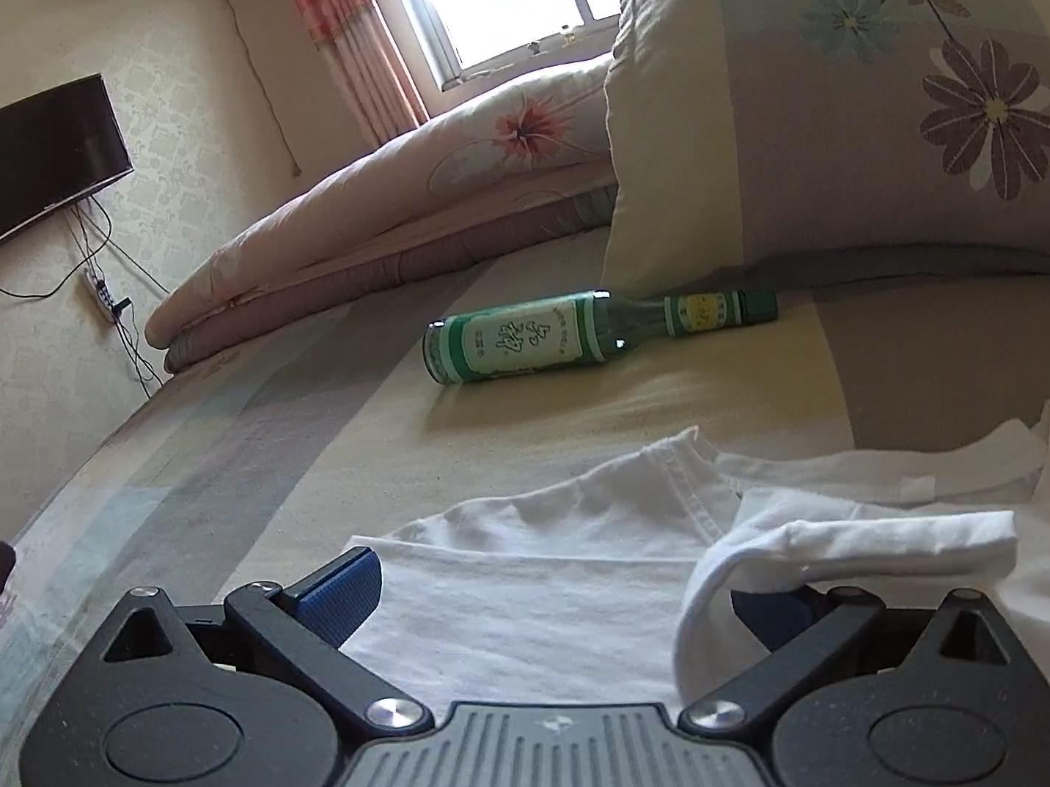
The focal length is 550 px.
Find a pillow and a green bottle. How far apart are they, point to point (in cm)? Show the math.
Pillow: at (810, 92), depth ≈ 26.6 cm
Green bottle: at (578, 327), depth ≈ 34.5 cm
Difference across the image ≈ 20.5 cm
Depth difference = 34.5 − 26.6 = 7.9 cm
Total distance = √(difference across the image² + depth difference²) = √(20.5² + 7.9²) = 22.0 cm
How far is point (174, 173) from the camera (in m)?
1.537
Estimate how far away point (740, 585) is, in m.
0.108
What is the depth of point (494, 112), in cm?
54.0
